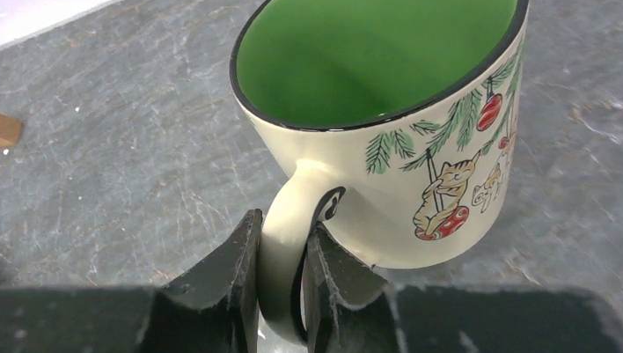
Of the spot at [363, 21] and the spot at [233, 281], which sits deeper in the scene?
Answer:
the spot at [363, 21]
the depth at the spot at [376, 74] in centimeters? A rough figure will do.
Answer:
roughly 18 cm
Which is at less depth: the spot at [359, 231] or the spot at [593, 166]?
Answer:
the spot at [359, 231]
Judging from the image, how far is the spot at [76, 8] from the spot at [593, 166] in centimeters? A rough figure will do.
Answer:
roughly 50 cm
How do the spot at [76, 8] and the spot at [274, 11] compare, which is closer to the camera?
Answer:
the spot at [274, 11]
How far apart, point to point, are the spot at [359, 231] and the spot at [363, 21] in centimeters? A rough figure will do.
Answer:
roughly 9 cm
